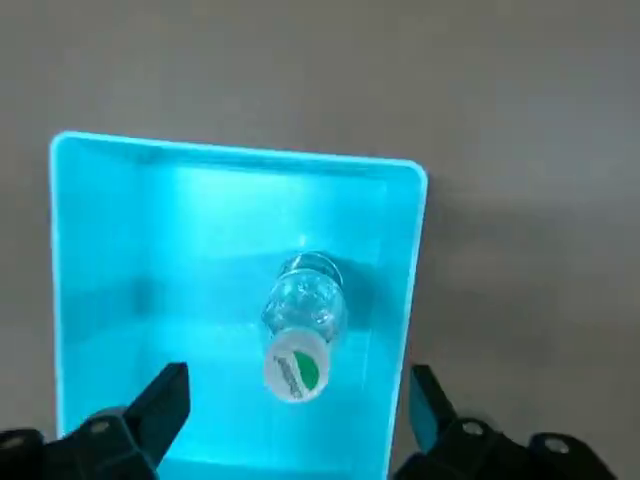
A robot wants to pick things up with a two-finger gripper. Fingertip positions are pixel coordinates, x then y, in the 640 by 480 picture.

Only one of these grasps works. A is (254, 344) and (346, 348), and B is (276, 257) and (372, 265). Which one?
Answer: A

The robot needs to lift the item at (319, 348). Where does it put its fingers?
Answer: [[251, 341], [348, 348]]

